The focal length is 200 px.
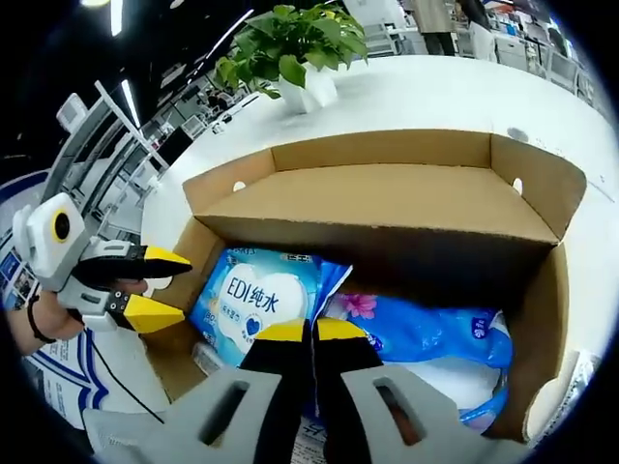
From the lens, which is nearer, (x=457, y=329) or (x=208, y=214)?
(x=457, y=329)

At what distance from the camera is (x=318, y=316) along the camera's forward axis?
0.372ft

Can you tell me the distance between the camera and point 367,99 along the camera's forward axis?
14.81 inches

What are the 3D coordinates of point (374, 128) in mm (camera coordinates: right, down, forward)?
(106, -167, 296)

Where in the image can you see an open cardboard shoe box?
(387, 198)

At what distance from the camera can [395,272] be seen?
119mm

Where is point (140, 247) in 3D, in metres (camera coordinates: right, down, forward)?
(-0.162, 0.018, 0.145)

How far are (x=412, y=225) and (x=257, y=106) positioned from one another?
37.56 inches

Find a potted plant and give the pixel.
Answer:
[290, 48]

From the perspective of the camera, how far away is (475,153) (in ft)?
0.473

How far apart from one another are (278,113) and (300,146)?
419 millimetres

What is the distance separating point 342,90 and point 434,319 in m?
0.578

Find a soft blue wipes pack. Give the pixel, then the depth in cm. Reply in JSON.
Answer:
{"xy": [256, 295], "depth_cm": 15.4}

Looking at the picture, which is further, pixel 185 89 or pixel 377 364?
pixel 185 89

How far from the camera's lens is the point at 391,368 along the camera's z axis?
0.055 metres

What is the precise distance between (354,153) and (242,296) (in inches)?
7.52

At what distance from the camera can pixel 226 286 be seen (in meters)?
0.178

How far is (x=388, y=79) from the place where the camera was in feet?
1.345

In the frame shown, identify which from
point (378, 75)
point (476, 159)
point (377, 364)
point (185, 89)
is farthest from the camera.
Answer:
point (185, 89)

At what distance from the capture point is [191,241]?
0.613 ft
